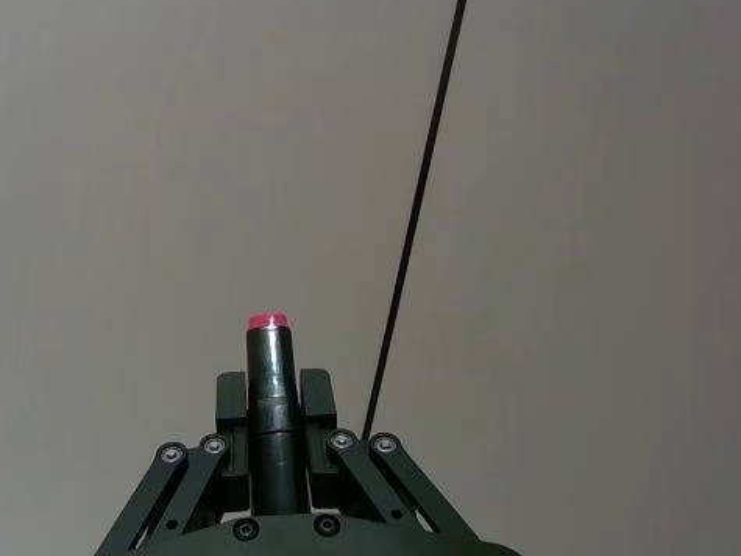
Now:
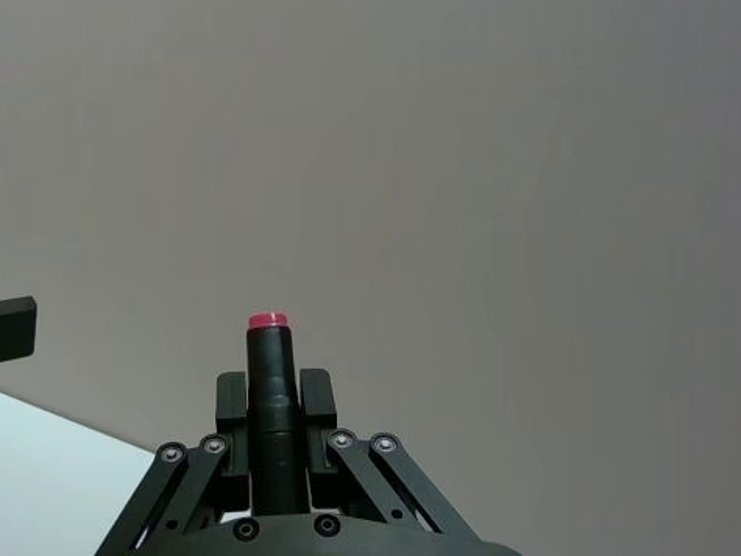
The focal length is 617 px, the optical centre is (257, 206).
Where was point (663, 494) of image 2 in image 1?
hidden
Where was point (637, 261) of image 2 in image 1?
[205, 353]
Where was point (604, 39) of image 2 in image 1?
[150, 148]
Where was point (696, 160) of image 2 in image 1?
[242, 262]
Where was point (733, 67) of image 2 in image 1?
[263, 180]
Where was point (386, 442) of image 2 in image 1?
on the gripper
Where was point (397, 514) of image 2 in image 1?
on the gripper
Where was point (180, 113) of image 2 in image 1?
out of view
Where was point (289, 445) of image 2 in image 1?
on the gripper
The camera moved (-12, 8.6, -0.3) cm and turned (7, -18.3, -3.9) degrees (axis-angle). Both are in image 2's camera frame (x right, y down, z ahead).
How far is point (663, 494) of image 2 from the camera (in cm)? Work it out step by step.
Match in image 1: hidden, so can't triangulate
Estimated depth ≈ 30.9 cm
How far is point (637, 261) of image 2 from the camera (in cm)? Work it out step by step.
Match in image 1: (205, 353)
Lens distortion: small
Without the rotation = (205, 353) rotated by (-7, 18.3, 3.9) degrees = (393, 443)
Shift in x = 393 − 637 = -244 px
Pixels from centre = 393 − 257 = 136 px
Depth = (focal length × move right − pixels from centre × move ahead) / shift = (617 × (-12) − 136 × (-0.3)) / (-244) = (-7404 − (-40.8)) / (-244) = -7363.2 / (-244) = 30.2 cm
